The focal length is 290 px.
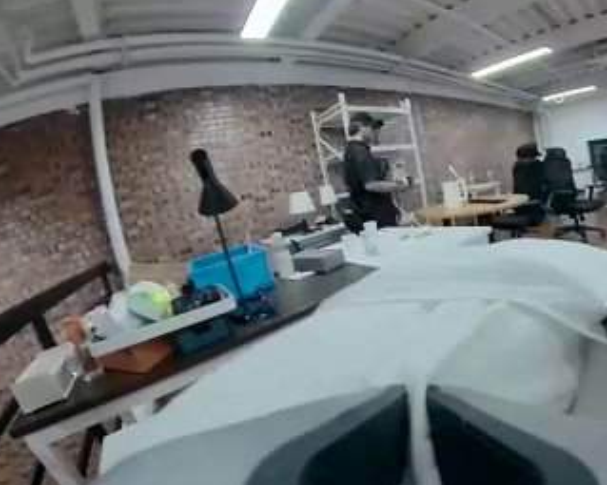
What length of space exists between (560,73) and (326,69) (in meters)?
4.113

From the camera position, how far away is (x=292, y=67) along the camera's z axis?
309.5cm

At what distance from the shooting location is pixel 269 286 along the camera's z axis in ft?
3.849

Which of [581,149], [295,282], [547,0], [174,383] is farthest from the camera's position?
[581,149]

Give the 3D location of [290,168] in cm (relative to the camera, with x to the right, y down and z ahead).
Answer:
(-16.1, -79.5, 314.9)

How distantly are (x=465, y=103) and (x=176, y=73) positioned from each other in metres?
4.402

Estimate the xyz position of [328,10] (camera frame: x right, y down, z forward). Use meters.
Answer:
(0.076, -1.994, 2.140)

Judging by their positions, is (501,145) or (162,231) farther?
(501,145)

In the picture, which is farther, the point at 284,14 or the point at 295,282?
the point at 284,14

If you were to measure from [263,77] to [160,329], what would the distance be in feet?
9.892

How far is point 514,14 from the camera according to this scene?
232.6cm

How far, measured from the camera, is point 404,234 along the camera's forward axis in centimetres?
140.5

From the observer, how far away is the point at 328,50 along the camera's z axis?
277.8cm

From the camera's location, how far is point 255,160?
301.9 cm

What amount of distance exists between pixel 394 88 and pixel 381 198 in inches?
99.92

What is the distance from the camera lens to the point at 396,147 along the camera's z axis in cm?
297.0

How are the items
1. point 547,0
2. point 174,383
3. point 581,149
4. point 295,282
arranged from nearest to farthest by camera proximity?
1. point 174,383
2. point 295,282
3. point 547,0
4. point 581,149

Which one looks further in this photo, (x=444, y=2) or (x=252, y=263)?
(x=444, y=2)

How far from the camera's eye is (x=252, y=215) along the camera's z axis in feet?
9.865

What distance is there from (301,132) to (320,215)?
0.961m

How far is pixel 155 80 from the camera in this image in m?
2.591

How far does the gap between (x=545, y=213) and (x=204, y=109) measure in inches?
141.80

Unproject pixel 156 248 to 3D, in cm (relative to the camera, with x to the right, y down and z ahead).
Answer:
(-133.9, 4.9, 268.7)
